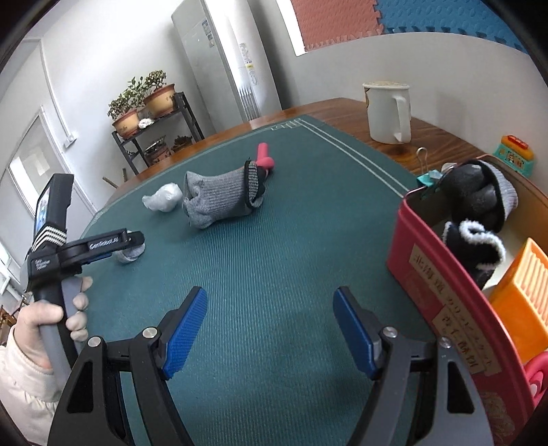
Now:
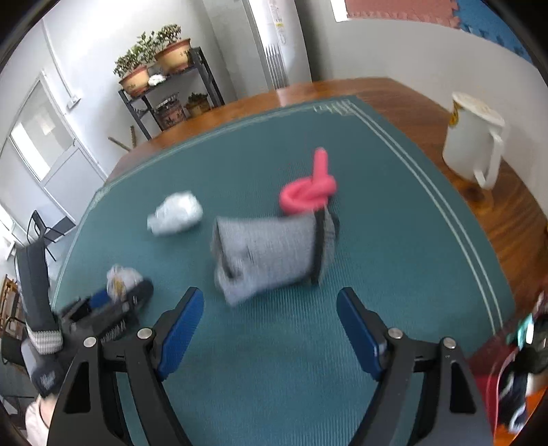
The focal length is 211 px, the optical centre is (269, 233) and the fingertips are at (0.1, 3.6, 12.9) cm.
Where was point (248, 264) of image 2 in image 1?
[202, 189]
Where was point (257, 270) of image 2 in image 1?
[208, 194]
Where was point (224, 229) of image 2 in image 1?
[190, 174]
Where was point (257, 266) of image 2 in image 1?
[208, 191]
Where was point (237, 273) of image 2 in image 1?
[195, 194]
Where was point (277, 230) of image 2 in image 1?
[222, 175]
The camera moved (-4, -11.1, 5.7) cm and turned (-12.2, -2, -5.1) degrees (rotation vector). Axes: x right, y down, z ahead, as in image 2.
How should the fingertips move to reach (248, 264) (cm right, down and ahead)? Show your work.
In image 1: (202, 189)
Lens distortion: small
Corrected for the turn = (202, 189) rotated by (12.2, 2, 5.1) degrees = (212, 134)
Disparity in y = 134 − 264 = -130 px
Pixels from centre = 134 − 233 = -99 px
Depth = (focal length × move down − pixels from centre × move ahead) / disparity = (211 × (-11.1) − (-99) × 5.7) / (-130) = (-2342.1 − (-564.3)) / (-130) = -1777.8 / (-130) = 13.7 cm
Right of the camera = (x − centre x) × depth / focal length = (248 − 269) × 13.7 / 211 = -1.4 cm
Down from the camera = (y − centre y) × depth / focal length = (264 − 233) × 13.7 / 211 = 2.0 cm
From the fingertips = (right, down, depth) − fingertips = (-1.4, 2.0, 13.7) − (0.1, 3.6, 12.9) = (-1.5, -1.6, 0.8) cm
Between the fingers? maybe
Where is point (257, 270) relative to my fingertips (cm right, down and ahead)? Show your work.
In image 1: (208, 194)
Lens distortion: small
Corrected for the turn = (208, 194) rotated by (12.2, 2, 5.1) degrees = (218, 140)
Disparity in y = 140 − 270 = -130 px
Pixels from centre = 140 − 233 = -93 px
Depth = (focal length × move down − pixels from centre × move ahead) / disparity = (211 × (-11.1) − (-93) × 5.7) / (-130) = (-2342.1 − (-530.1)) / (-130) = -1812 / (-130) = 13.9 cm
Right of the camera = (x − centre x) × depth / focal length = (257 − 269) × 13.9 / 211 = -0.8 cm
Down from the camera = (y − centre y) × depth / focal length = (270 − 233) × 13.9 / 211 = 2.4 cm
From the fingertips = (right, down, depth) − fingertips = (-0.8, 2.4, 13.9) − (0.1, 3.6, 12.9) = (-0.9, -1.2, 1.0) cm
Between the fingers? maybe
